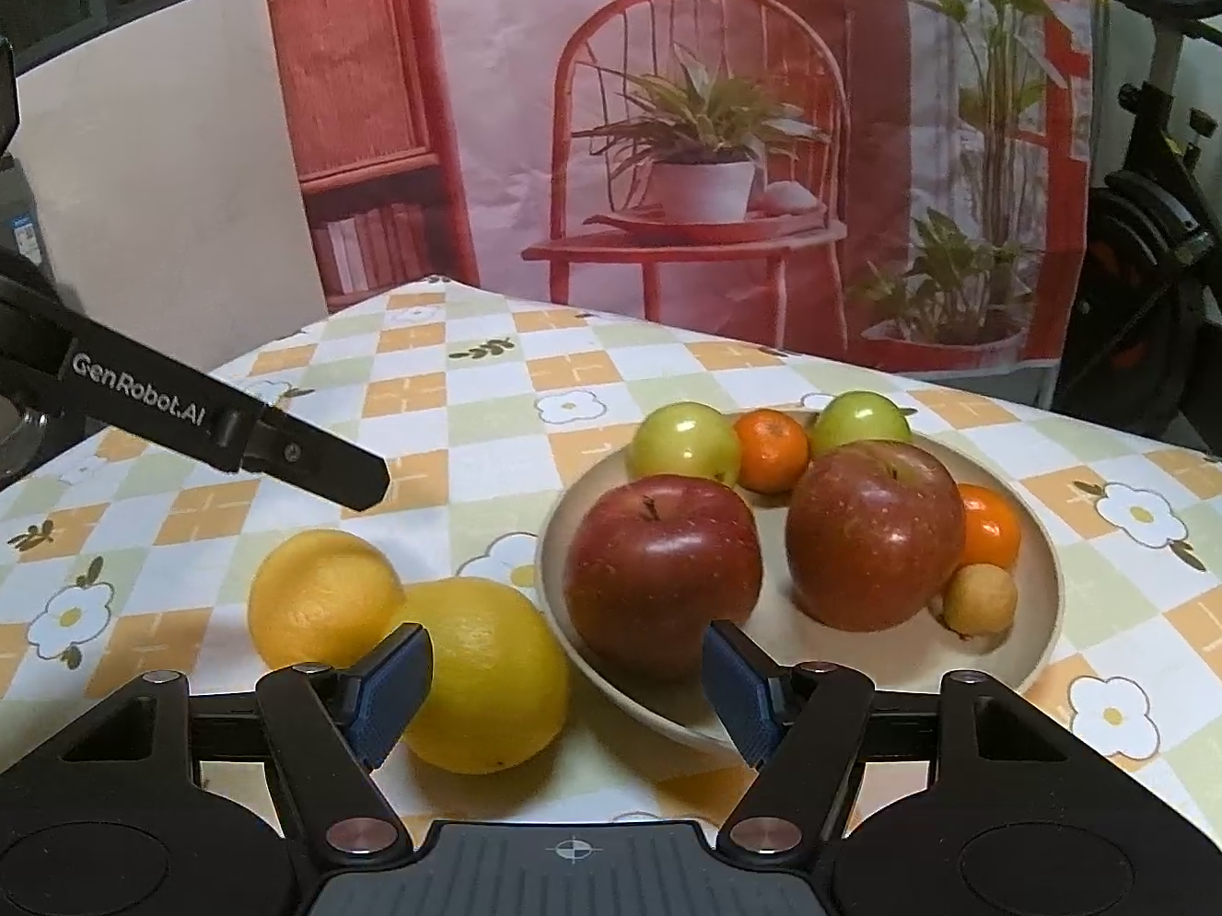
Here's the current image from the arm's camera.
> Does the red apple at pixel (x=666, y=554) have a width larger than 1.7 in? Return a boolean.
true
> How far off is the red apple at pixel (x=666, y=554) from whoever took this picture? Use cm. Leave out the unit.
18.8
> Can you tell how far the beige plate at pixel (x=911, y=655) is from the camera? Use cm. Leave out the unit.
21.0
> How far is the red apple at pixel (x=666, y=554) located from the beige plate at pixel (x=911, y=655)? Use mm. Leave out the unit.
102
